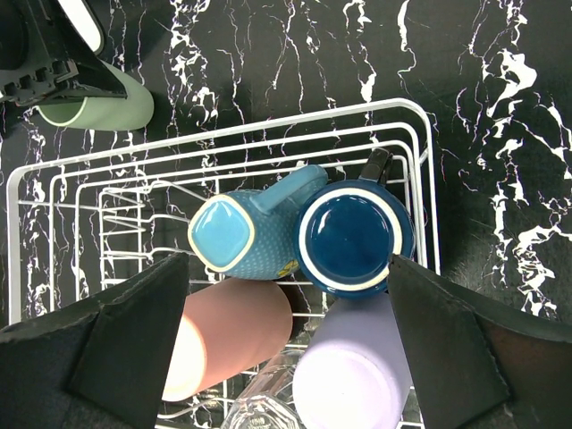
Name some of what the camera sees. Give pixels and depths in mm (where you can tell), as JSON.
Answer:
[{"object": "rack", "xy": [429, 179]}, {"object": "dark blue cup", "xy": [353, 234], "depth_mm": 239}, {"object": "teal cup", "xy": [241, 232], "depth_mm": 242}]

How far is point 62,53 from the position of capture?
0.882 feet

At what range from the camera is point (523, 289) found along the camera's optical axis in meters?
0.29

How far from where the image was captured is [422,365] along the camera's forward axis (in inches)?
4.35

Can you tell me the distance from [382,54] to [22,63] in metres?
0.31

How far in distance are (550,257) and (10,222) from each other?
49.9cm

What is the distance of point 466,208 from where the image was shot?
30.6 cm

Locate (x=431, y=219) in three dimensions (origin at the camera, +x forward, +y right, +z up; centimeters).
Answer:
(31.6, 12.8, -0.1)

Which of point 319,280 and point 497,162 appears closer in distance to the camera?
point 319,280

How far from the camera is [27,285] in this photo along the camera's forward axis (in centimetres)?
50.9

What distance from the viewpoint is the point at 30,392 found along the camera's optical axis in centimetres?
6.1

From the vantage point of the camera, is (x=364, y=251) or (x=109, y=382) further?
(x=364, y=251)

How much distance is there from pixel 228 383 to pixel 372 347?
251 millimetres

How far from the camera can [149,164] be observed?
17.06 inches

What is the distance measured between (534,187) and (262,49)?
0.30 m

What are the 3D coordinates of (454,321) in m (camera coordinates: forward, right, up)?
(0.088, 0.042, -0.026)

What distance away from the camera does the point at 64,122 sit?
347 mm

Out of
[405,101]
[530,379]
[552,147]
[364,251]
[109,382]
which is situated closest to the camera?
[530,379]
